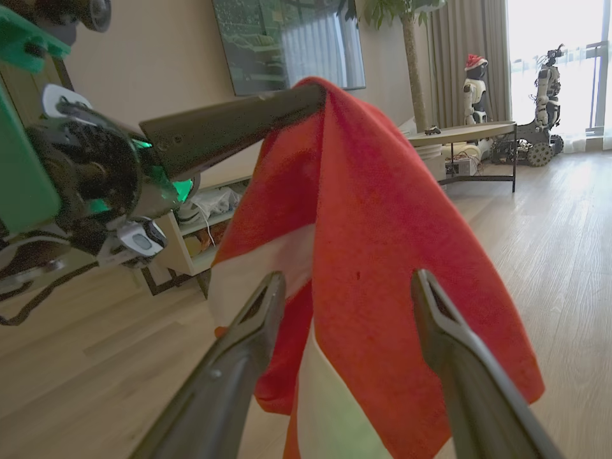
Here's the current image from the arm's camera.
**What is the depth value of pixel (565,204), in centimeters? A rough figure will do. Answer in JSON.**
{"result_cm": 162}

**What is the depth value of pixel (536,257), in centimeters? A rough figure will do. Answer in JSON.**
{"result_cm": 117}

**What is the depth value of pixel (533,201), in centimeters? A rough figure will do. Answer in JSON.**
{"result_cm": 179}

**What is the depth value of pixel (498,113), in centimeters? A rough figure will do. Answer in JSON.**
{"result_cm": 311}

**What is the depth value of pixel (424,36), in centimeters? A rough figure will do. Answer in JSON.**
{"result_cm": 327}

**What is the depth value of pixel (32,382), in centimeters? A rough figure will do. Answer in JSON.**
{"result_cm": 117}

